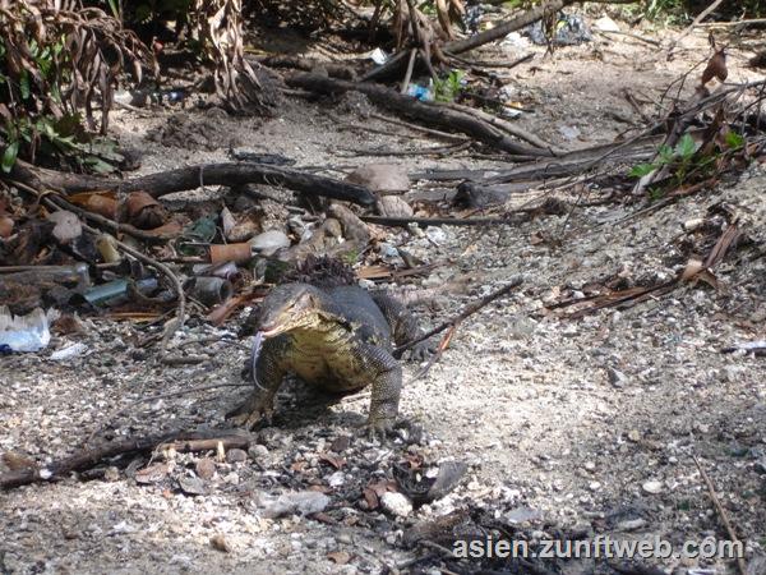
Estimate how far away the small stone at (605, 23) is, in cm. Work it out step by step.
Opposite edges: (593, 26), (619, 27)
Real size ≈ 27.1 cm
Apparent size = √((619 − 593)² + (27 − 26)²) = 26 px
Focal length ≈ 1130 px
Depth = focal length × real size ÷ apparent size = 1130 × 27.1 ÷ 26 = 1177.8 cm
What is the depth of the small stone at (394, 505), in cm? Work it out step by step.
Opposite edges: (380, 504), (412, 504)
Real size ≈ 11.0 cm
Apparent size = 412 − 380 = 32 px
Depth = focal length × real size ÷ apparent size = 1130 × 11.0 ÷ 32 = 388.4 cm
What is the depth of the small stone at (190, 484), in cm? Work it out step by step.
Opposite edges: (179, 486), (204, 486)
Real size ≈ 9.4 cm
Apparent size = 204 − 179 = 25 px
Depth = focal length × real size ÷ apparent size = 1130 × 9.4 ÷ 25 = 424.9 cm
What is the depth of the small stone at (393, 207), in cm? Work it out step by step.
Opposite edges: (377, 207), (411, 207)
Real size ≈ 22.5 cm
Apparent size = 411 − 377 = 34 px
Depth = focal length × real size ÷ apparent size = 1130 × 22.5 ÷ 34 = 747.8 cm
